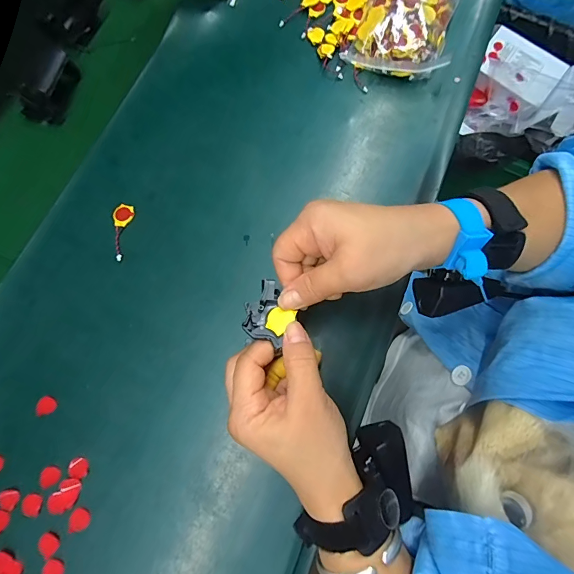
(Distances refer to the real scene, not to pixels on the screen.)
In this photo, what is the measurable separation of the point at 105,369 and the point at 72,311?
64 millimetres

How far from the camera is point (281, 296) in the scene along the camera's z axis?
0.272m

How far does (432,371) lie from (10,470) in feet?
1.299

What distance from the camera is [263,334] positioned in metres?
0.270

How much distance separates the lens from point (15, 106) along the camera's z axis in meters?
0.417

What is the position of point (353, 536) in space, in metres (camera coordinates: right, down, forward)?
(0.043, 0.159, 0.236)

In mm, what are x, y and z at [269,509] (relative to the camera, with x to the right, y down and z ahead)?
(-14, 180, 299)

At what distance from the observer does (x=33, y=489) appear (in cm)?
30.3

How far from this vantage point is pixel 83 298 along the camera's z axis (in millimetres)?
346

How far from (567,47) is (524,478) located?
2.501 feet

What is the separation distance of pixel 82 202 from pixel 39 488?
0.866 ft

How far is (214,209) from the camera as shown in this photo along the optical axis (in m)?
0.377

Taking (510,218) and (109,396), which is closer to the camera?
(510,218)

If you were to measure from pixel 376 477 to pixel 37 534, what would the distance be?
0.271m

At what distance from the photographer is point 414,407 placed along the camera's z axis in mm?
372

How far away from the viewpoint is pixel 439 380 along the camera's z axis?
1.213ft

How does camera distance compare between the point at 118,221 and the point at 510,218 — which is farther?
the point at 118,221

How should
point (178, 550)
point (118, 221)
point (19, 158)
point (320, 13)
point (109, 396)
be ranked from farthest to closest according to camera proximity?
point (320, 13)
point (19, 158)
point (118, 221)
point (109, 396)
point (178, 550)

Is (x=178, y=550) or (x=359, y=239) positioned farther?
(x=178, y=550)

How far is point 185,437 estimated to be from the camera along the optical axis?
12.43 inches

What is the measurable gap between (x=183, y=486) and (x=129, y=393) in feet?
0.302

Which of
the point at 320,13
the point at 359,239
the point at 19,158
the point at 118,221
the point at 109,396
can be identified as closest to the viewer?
the point at 359,239

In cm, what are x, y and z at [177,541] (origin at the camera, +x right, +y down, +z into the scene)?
(-8.7, 20.1, 29.3)
